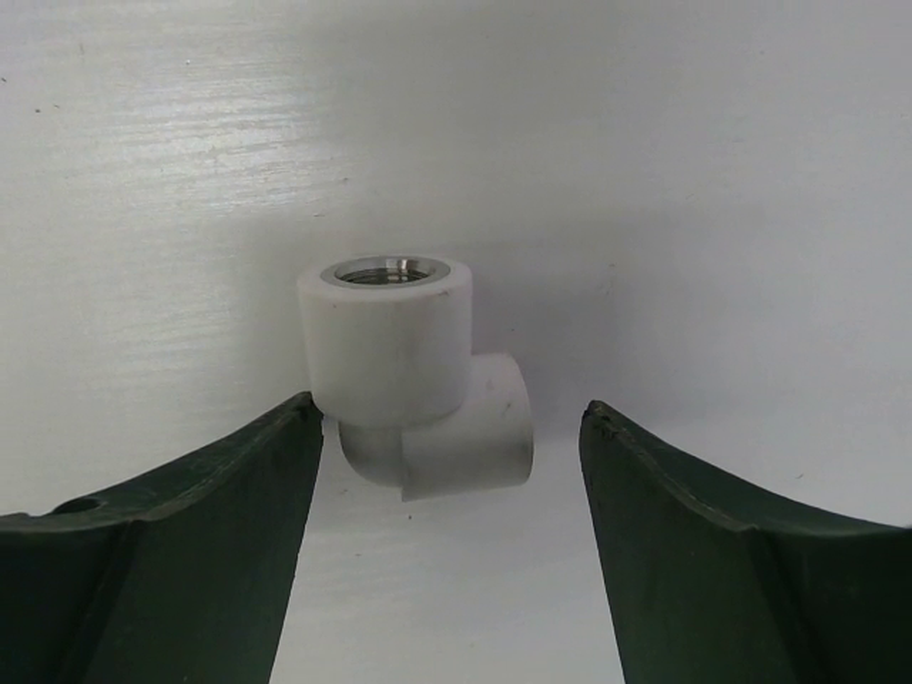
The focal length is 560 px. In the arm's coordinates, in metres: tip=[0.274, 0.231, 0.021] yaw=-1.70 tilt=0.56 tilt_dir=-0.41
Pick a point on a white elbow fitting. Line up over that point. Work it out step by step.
White elbow fitting: at (435, 416)
Spot straight below the gripper: (447, 408)
Gap right in the picture ≈ -0.007 m
Gap up in the picture ≈ 0.011 m
Picture right, in the arm's axes = (cos(yaw), sin(yaw)) = (cos(-1.70), sin(-1.70)) = (-0.129, -0.992)
Picture up, in the arm's axes = (-sin(yaw), cos(yaw)) = (0.992, -0.129)
Move = gap right × picture right + gap up × picture up = -0.007 × (-0.129, -0.992) + 0.011 × (0.992, -0.129) = (0.012, 0.006) m
New position = tip + move = (0.274, 0.231) + (0.012, 0.006) = (0.286, 0.237) m
Length of the move = √(0.012² + 0.006²) = 0.013 m
Already lined up (within 0.02 m)? 0.013 < 0.02, so yes
